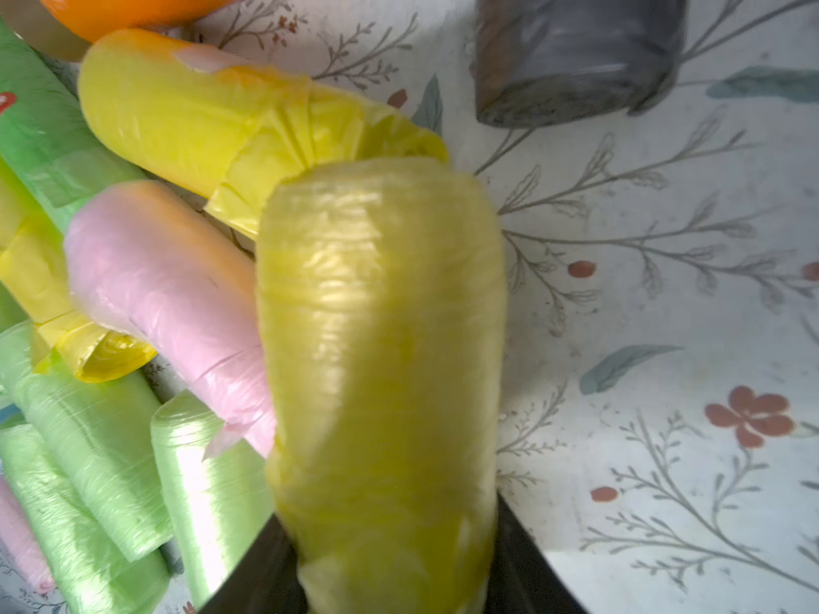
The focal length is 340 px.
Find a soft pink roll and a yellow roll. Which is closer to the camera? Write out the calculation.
Soft pink roll: pixel (162, 280), depth: about 13.0 cm
Yellow roll: pixel (220, 124), depth: about 10.3 cm
Comparison: 10.3 < 13.0
Answer: yellow roll
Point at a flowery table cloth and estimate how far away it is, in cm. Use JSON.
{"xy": [701, 453], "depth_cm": 11.3}
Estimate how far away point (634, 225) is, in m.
0.109
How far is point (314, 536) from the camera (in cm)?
6.6
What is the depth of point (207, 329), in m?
0.124
